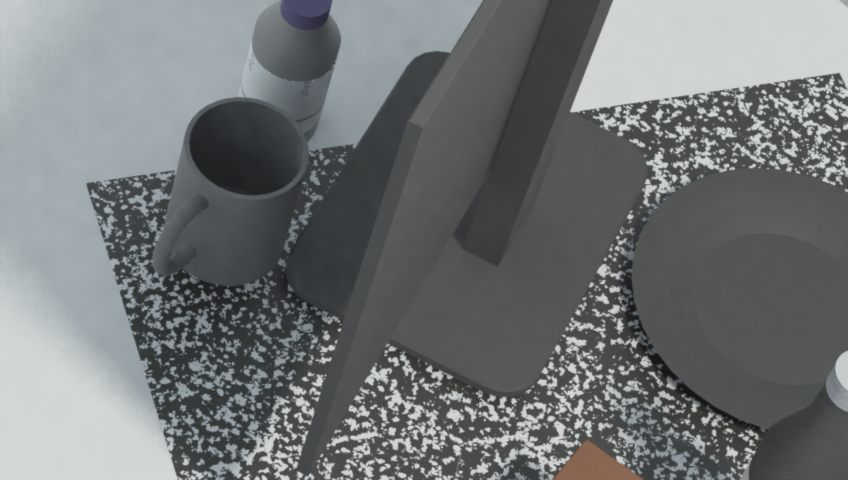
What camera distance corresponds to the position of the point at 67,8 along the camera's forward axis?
204.9 cm

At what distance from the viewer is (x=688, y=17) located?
2.146m

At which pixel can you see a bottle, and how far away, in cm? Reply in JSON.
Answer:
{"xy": [293, 59], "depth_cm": 194.7}

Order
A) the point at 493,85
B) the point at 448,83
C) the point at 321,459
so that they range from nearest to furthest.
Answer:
the point at 448,83
the point at 493,85
the point at 321,459

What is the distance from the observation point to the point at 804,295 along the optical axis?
2028 millimetres

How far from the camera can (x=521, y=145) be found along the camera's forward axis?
1.893m

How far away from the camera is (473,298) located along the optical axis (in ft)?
6.463

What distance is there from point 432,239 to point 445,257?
0.172 metres

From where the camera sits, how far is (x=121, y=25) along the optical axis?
2050 millimetres

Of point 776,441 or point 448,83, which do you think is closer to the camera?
point 448,83

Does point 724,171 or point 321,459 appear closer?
point 321,459

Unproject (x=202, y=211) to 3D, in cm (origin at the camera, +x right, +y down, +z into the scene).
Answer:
(-13.0, -1.7, 190.0)

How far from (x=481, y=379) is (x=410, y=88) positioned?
0.715ft

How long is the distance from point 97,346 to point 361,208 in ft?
0.634

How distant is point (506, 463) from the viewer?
1919 mm

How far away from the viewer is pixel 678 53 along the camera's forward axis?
2.127 m

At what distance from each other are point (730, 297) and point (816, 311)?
5.6 cm

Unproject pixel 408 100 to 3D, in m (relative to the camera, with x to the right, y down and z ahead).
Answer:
(-0.010, -0.089, 2.047)
